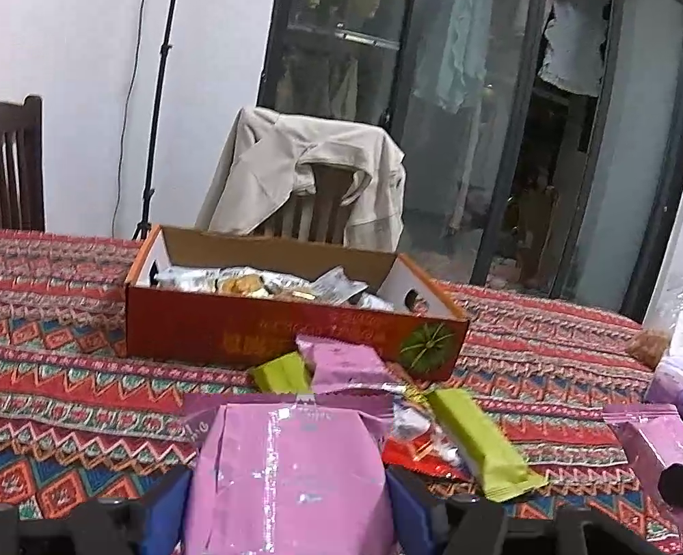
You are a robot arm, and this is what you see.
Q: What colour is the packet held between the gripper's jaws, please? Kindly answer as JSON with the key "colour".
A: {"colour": "pink"}
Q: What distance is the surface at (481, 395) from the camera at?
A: The surface at (481, 395) has a depth from the camera of 50.4 centimeters.
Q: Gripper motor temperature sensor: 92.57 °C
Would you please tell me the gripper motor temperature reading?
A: 92.57 °C
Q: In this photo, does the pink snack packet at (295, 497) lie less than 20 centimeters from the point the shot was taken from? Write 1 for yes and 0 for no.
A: 1
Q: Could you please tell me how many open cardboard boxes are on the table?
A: One box
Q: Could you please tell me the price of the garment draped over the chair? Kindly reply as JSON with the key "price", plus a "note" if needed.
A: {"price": null, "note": "The price can't be told from the photo."}
